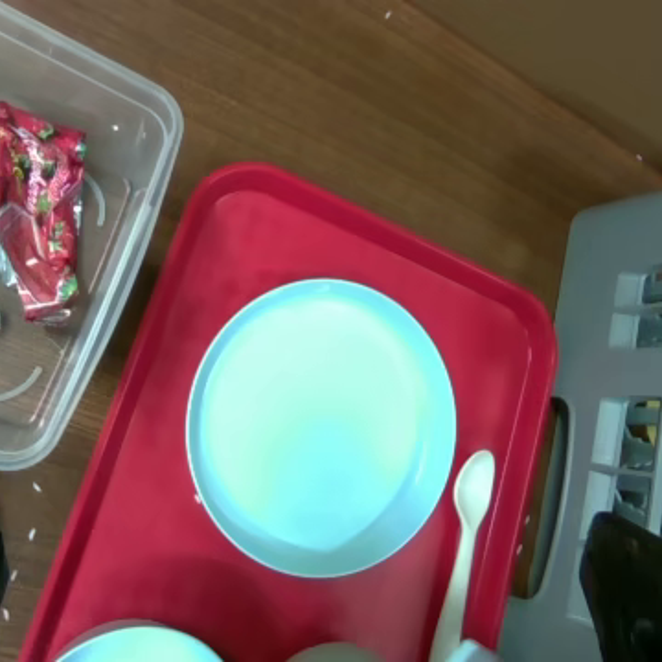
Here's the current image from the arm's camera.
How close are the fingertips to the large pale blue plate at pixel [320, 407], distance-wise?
Close to 29.9 centimeters.
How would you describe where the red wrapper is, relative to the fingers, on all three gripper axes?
14.5 centimeters to the left, 1.0 centimeters up and 26.6 centimeters forward, relative to the hand.
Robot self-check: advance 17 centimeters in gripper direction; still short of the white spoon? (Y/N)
Y
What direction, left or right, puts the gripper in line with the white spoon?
From what I can see, right.
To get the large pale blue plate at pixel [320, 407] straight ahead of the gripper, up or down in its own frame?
To aim directly at the large pale blue plate at pixel [320, 407], the end effector must shift, in its own frame, down.
